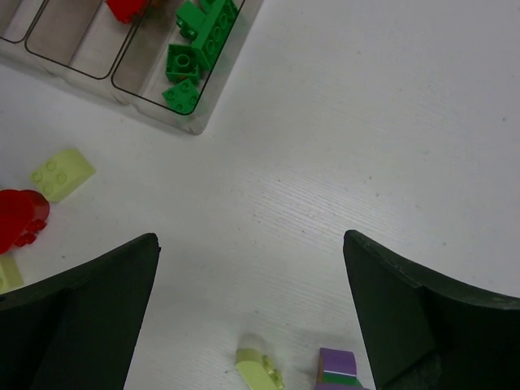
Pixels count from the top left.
Query: Which direction, left or right from the camera's perspective, does the red lego at [24, 209] travel if someone pushes it directly toward the purple brick at [335, 361]?
Result: Right.
Query: Cropping away the lower part of the picture bit by bit, which of the purple brick at [335, 361] or the pale yellow-green brick at [11, 280] is the last to remain?
Result: The pale yellow-green brick.
Query: To drag the purple brick at [335, 361] away from the red lego at [24, 209], should I pull it rightward in the picture?
Result: Yes.
